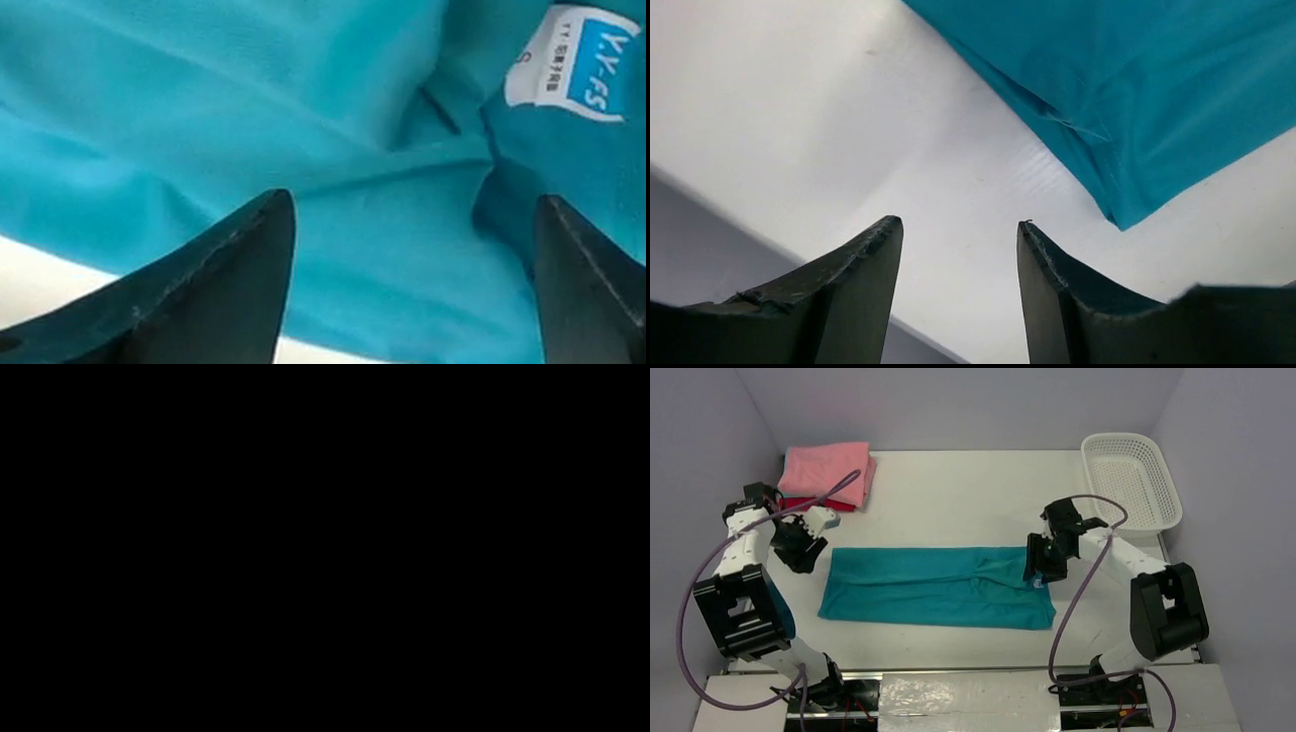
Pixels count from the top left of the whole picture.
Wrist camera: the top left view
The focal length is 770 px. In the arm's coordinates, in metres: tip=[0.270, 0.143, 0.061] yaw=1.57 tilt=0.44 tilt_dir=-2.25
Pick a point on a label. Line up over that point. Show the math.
Label: at (574, 65)
Spot straight below the gripper: (469, 112)
Error right in the image ≈ 0.022 m
Error up in the image ≈ 0.014 m
Image right, in the arm's axes = (cos(yaw), sin(yaw)) = (cos(1.57), sin(1.57)) = (0.001, 1.000)
Image up, in the arm's axes = (-sin(yaw), cos(yaw)) = (-1.000, 0.001)
Move = error right × image right + error up × image up = 0.022 × (0.001, 1.000) + 0.014 × (-1.000, 0.001) = (-0.014, 0.022) m
Goal = tip + move = (0.270, 0.143) + (-0.014, 0.022) = (0.256, 0.165) m
Distance to move = √((-0.014)² + 0.022²) = 0.026 m
Lined up to begin with (within 0.02 m)? 0.026 ≥ 0.02, so no
